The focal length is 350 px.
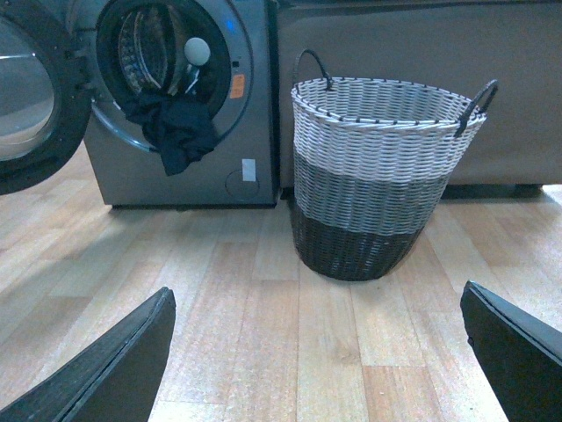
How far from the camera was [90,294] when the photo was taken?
0.89m

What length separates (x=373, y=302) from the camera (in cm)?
83.6

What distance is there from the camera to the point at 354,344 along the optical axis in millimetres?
731

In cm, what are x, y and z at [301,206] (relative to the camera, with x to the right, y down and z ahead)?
(5.1, -2.3, 87.8)

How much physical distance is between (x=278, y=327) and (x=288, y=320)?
0.03 metres

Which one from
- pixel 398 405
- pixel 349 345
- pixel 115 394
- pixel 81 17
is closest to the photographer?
pixel 115 394

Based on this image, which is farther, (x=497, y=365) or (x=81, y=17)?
(x=81, y=17)

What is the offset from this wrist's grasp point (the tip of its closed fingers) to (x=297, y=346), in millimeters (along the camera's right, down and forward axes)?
(25, 250, 623)

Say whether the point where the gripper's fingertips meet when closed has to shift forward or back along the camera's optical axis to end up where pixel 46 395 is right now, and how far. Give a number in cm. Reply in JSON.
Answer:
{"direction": "back", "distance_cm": 3.8}

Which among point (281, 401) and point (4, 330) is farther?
point (4, 330)

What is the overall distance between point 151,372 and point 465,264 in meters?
1.01

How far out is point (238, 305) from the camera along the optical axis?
837 millimetres

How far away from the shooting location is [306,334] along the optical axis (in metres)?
0.76

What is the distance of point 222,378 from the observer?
0.65m

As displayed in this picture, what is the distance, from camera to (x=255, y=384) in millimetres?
641

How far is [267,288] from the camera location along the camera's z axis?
34.91 inches

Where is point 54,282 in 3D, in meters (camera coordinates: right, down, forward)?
(-0.604, 0.180, 0.924)

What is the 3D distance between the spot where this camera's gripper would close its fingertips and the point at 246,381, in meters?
0.62

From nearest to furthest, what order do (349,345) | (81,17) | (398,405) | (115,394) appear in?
(115,394) < (398,405) < (349,345) < (81,17)

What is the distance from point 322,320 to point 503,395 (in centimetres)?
73.9

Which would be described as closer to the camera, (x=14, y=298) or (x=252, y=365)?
(x=252, y=365)

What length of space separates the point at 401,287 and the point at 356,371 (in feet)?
0.94

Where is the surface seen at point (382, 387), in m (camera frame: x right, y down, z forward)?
(0.185, 0.316, 0.637)

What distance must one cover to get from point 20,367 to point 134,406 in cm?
82.7

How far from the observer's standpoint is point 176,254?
1.01m

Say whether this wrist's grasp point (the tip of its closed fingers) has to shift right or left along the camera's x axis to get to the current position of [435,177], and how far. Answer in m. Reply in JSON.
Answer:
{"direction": "right", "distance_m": 0.318}

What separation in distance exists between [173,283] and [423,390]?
0.62 m
